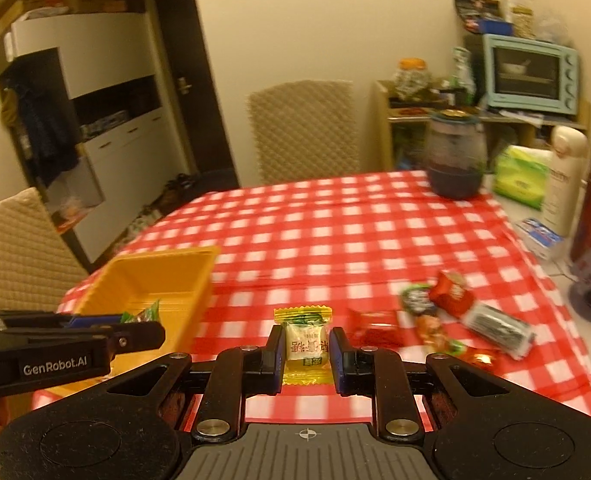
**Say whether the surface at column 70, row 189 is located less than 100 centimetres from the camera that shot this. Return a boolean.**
false

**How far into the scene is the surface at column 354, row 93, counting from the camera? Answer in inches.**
53.0 inches

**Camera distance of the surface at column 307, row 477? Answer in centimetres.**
4.3 centimetres

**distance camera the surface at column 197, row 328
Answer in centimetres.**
41.0 centimetres

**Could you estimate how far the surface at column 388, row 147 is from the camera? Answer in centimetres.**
112.8 centimetres

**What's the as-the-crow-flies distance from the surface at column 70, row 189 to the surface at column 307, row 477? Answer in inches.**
107.7 inches

